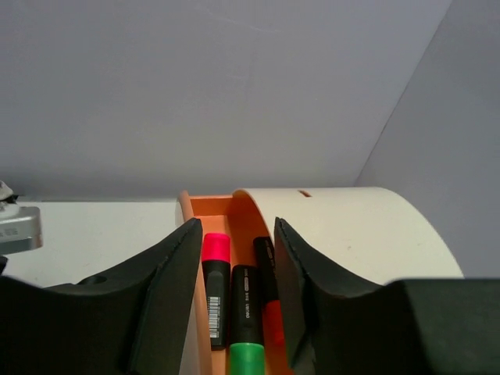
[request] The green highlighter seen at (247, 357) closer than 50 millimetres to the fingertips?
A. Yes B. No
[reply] B
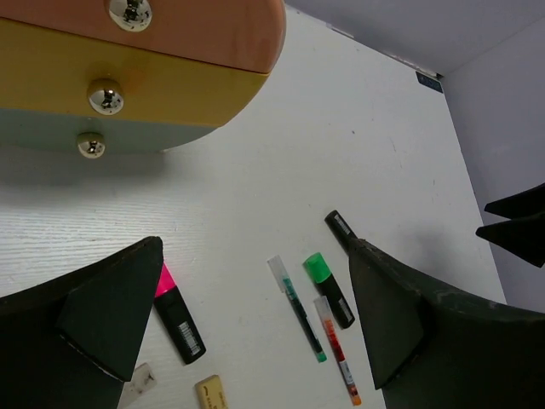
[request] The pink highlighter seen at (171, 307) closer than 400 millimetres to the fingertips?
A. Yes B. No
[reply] A
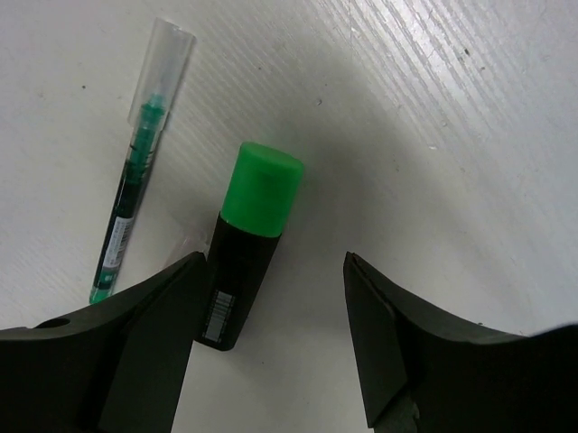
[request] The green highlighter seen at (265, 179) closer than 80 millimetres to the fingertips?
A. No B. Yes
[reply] B
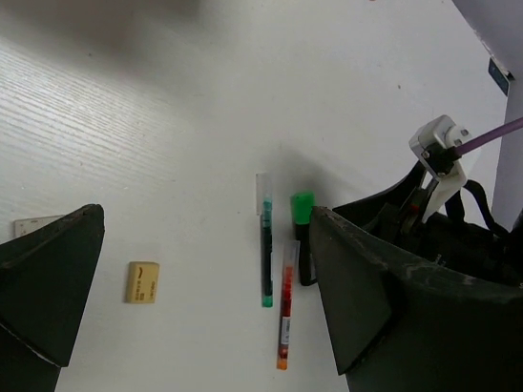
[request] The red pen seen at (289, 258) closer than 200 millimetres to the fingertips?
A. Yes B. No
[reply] B
